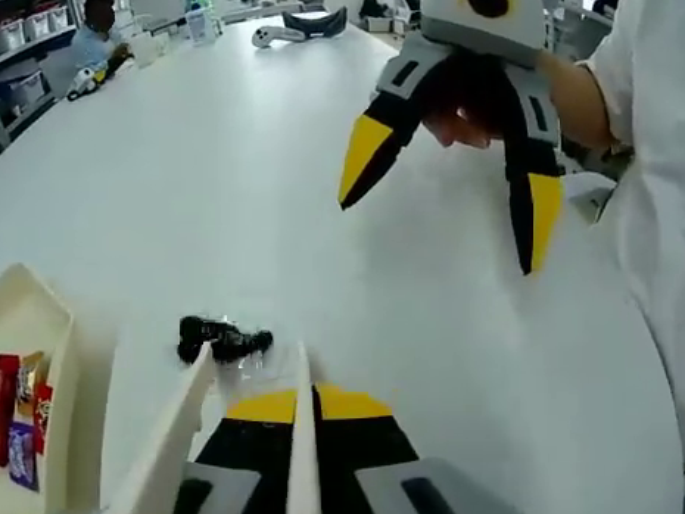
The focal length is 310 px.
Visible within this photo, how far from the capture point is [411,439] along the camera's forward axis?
0.393 ft

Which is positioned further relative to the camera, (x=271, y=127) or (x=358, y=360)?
(x=271, y=127)

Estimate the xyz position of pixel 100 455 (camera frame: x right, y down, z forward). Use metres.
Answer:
(-0.120, 0.106, 0.099)

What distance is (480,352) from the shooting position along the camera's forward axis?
0.478 ft

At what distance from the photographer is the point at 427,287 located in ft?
0.57

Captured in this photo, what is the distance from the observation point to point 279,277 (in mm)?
178

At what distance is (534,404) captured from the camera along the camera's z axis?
0.12 meters

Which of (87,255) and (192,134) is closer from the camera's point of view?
(87,255)

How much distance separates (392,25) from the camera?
13.221 ft

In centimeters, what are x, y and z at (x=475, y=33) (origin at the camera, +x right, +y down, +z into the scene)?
(8.1, -12.5, 13.2)

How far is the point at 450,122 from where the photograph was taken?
18.5cm

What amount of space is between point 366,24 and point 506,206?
17.485 ft

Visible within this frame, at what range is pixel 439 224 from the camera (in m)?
0.20

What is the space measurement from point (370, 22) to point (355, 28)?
442.9 centimetres

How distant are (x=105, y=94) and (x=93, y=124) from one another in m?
0.28

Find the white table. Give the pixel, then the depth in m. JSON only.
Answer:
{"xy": [209, 177], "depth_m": 0.246}

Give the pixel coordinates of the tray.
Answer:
[3, 405]

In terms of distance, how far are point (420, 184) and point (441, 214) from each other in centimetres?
3.5
